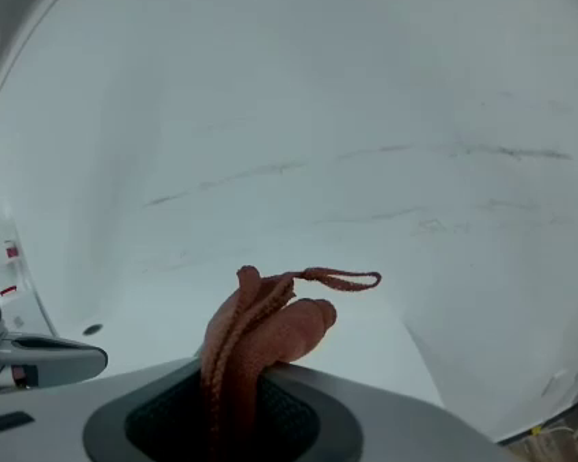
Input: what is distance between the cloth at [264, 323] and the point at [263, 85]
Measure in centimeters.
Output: 40.0 centimetres
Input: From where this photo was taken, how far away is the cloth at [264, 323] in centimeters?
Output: 9.2 centimetres
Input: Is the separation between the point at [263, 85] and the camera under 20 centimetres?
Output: No
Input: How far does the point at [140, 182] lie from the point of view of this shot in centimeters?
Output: 40.0 centimetres
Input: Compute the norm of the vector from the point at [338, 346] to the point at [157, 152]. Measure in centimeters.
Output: 52.7 centimetres
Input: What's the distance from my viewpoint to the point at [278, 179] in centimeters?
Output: 37.2 centimetres
